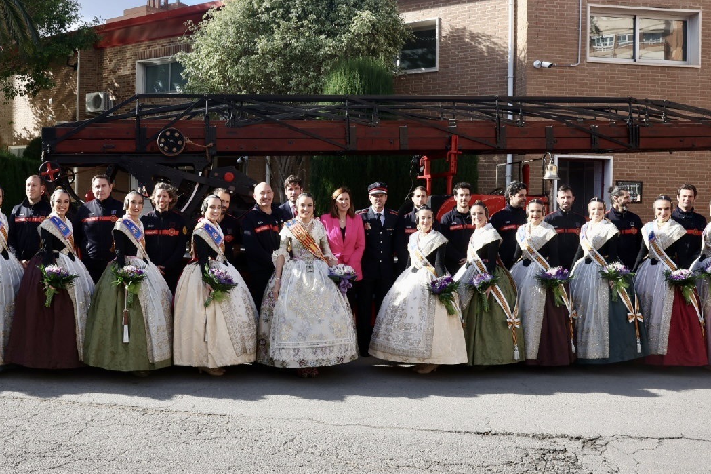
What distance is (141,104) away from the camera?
33.0ft

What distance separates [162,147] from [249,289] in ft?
8.19

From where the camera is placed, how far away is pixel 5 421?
5.67 meters

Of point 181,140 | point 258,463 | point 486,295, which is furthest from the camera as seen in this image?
point 181,140

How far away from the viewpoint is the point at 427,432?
5711mm

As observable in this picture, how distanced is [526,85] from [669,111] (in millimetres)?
4118

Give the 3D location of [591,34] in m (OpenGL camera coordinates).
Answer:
(4.30, 3.70, -15.69)

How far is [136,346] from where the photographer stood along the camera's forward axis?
696 centimetres

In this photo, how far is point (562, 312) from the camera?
25.5 feet

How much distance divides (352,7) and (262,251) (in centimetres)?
871

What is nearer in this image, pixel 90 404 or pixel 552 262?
pixel 90 404

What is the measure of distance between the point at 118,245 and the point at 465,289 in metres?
3.10

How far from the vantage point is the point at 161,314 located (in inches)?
281

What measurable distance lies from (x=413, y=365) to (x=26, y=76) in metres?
16.4

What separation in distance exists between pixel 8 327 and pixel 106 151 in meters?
2.96

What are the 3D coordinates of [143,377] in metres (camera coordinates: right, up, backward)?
(-1.80, -1.19, -7.14)

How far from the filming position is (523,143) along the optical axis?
10701mm

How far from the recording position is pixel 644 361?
8.24 meters

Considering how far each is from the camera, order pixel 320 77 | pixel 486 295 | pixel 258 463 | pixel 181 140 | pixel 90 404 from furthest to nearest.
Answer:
pixel 320 77, pixel 181 140, pixel 486 295, pixel 90 404, pixel 258 463

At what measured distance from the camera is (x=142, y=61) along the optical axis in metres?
20.2

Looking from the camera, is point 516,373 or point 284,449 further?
point 516,373

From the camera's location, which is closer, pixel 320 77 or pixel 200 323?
pixel 200 323

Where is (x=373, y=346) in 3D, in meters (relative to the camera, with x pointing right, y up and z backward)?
(0.15, -0.98, -7.74)
